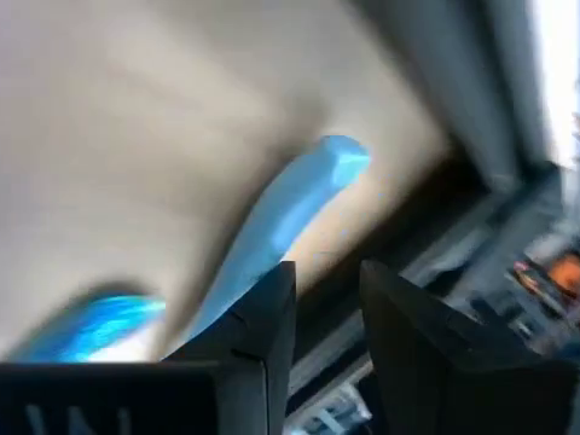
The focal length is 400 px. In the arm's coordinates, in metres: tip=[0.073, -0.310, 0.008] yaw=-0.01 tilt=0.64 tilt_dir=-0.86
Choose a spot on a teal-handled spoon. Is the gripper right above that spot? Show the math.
Teal-handled spoon: pixel (276, 230)
Where the gripper would land: (298, 224)
Gap right in the picture ≈ -0.011 m
Gap up in the picture ≈ 0.012 m
Picture right, in the arm's axes = (cos(yaw), sin(yaw)) = (cos(-0.01), sin(-0.01)) = (1.000, -0.010)
Picture up, in the arm's axes = (-sin(yaw), cos(yaw)) = (0.010, 1.000)
Move = gap right × picture right + gap up × picture up = -0.011 × (1.000, -0.010) + 0.012 × (0.010, 1.000) = (-0.011, 0.012) m
New position = tip + move = (0.073, -0.310) + (-0.011, 0.012) = (0.062, -0.298) m
Length of the move = √((-0.011)² + 0.012²) = 0.016 m
Lined up (within 0.02 m)? 0.016 < 0.02, so yes
